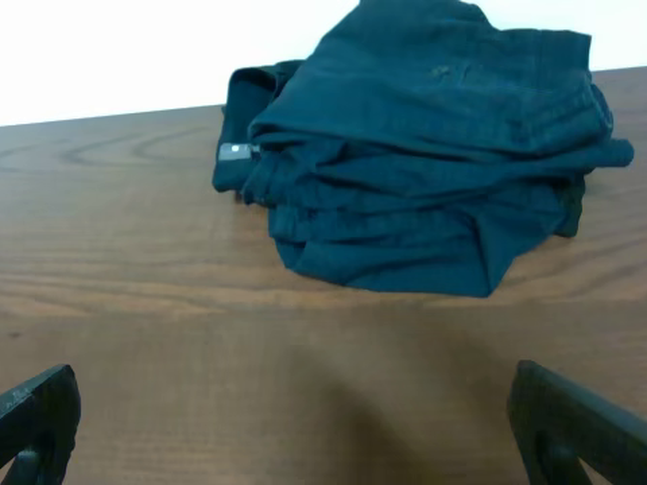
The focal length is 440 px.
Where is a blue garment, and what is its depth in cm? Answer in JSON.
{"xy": [430, 132], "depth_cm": 31.0}
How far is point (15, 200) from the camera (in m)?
0.478
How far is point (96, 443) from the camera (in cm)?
25.8
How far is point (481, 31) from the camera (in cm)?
42.0
